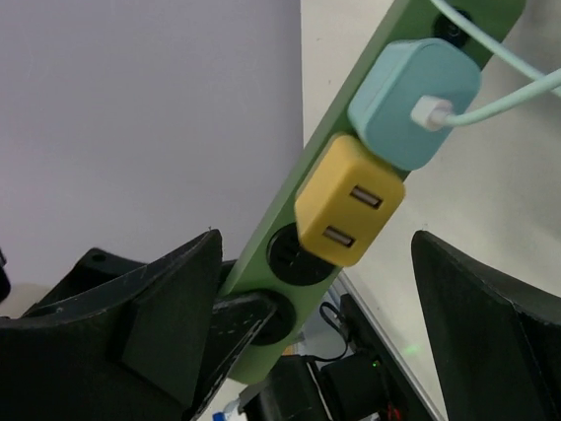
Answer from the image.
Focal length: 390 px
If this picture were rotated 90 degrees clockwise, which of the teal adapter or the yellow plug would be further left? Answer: the yellow plug
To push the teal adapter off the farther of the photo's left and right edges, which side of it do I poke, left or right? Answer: right
